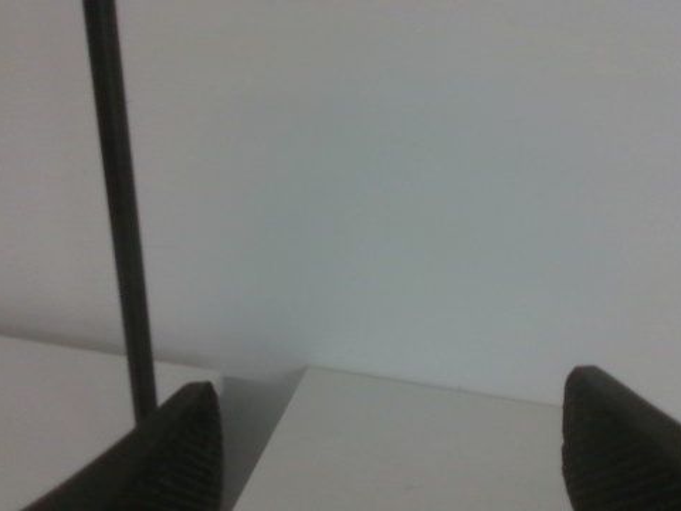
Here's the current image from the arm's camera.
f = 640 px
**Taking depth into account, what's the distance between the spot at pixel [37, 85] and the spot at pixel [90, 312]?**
~0.261 metres

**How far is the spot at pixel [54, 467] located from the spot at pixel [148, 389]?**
~0.153 metres

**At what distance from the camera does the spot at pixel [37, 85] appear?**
~0.651 metres

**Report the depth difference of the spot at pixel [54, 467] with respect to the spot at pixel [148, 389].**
~0.078 metres

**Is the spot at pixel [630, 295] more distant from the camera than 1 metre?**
no

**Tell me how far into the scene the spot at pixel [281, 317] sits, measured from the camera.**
~0.720 metres

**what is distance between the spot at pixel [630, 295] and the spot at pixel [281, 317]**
~0.365 metres

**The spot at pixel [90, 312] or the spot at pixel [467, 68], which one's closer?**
the spot at pixel [467, 68]

